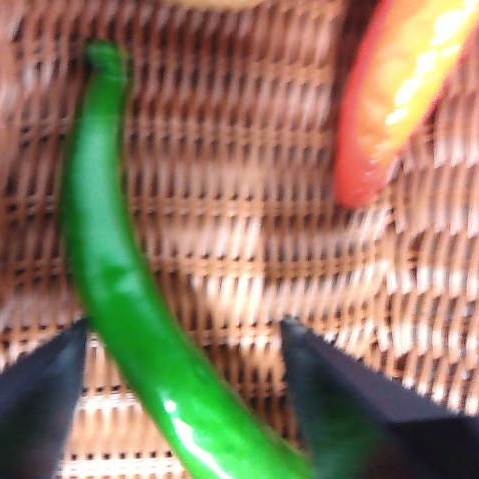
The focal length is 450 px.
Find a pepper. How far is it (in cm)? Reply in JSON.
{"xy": [120, 300], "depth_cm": 12.8}
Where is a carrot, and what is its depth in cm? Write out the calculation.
Location: (397, 90)
Endpoints: (353, 63), (431, 110)
Size in the image = √((431 - 353)² + (110 - 63)²) = 91 px
Actual size ≈ 2.7 cm
Depth = focal length × actual size / size in the image = 450 × 2.7 / 91 = 13.4 cm
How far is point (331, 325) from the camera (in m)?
0.16
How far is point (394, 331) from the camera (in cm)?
16.0
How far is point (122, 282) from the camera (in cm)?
12.9
